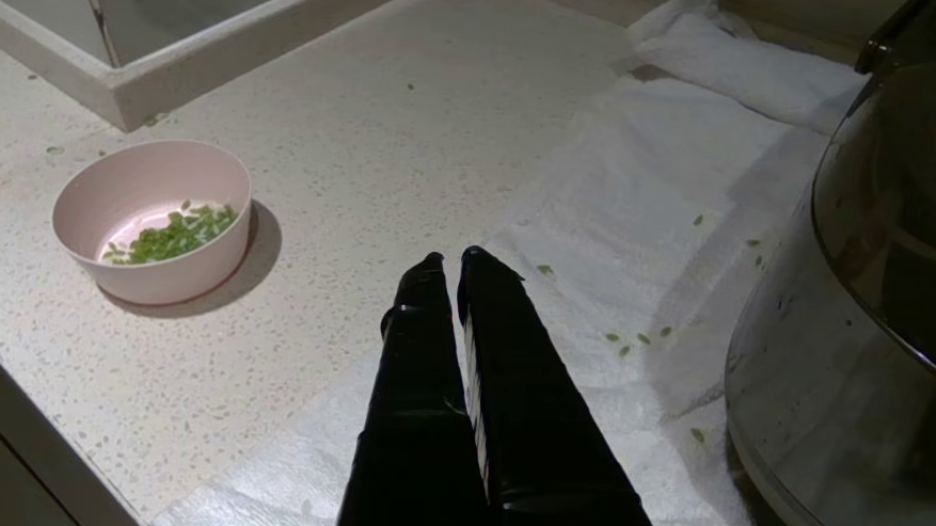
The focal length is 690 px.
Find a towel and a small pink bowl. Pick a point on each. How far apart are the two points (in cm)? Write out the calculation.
Towel: pixel (636, 234), depth ≈ 44.6 cm
Small pink bowl: pixel (120, 198), depth ≈ 45.6 cm
Difference in the image plane ≈ 34.2 cm
Depth difference = 45.6 - 44.6 = 1.0 cm
Distance = √(difference in the image plane² + depth difference²) = √(34.2² + 1.0²) = 34.2 cm
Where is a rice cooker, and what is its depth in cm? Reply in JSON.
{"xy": [906, 367], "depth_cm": 19.3}
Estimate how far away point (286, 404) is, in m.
0.371
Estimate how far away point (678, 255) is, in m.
0.431
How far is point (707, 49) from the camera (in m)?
0.539
